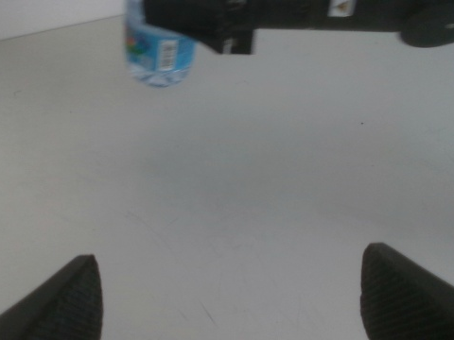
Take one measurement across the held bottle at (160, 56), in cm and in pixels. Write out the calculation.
Physical size ~ 6.4 cm
Opposite edges: (124, 28), (185, 75)
Size in pixels = sqrt((185 - 124)**2 + (75 - 28)**2) = 77 px
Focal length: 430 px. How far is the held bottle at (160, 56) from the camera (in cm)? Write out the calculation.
Depth = focal length * physical size / size in pixels = 430 * 6.4 / 77 = 35.7 cm
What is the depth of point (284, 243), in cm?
39.8
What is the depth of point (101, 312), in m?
0.119
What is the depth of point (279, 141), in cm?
49.0
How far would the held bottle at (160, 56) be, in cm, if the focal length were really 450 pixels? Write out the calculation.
Depth = focal length * physical size / size in pixels = 450 * 6.4 / 77 = 37.4 cm
